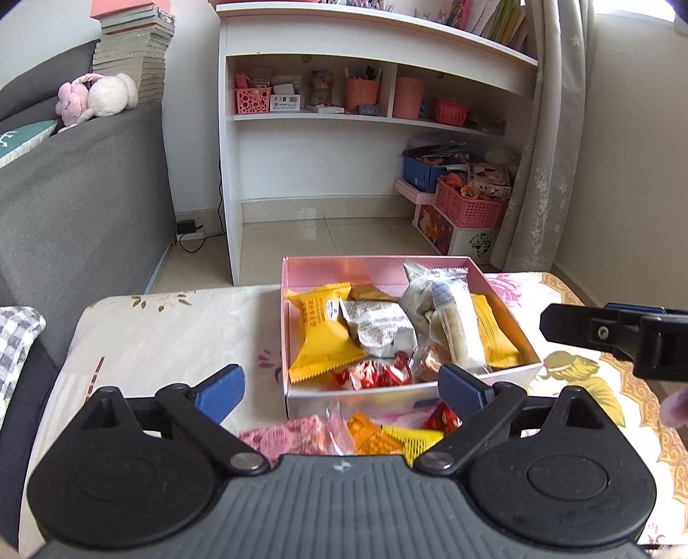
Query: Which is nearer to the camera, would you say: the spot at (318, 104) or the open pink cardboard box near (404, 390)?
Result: open pink cardboard box near (404, 390)
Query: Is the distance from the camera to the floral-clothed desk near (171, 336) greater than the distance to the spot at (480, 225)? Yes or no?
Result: no
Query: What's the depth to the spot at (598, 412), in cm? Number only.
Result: 6.6
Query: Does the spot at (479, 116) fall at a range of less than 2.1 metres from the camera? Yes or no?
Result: yes
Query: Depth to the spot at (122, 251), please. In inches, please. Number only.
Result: 23.8
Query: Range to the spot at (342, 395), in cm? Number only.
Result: 23.6
